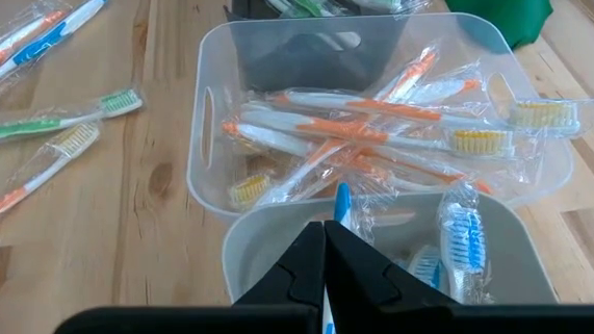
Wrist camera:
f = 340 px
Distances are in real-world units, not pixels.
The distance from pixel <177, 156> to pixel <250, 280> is 136 mm.
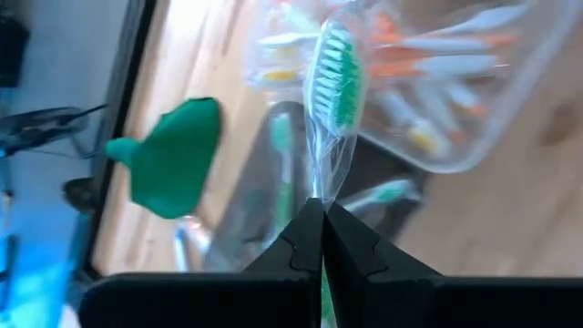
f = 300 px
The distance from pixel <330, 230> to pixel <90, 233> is 527 mm.
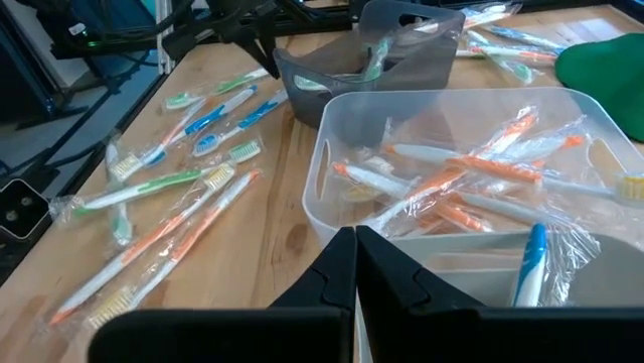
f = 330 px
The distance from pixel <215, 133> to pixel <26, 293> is 224 mm.
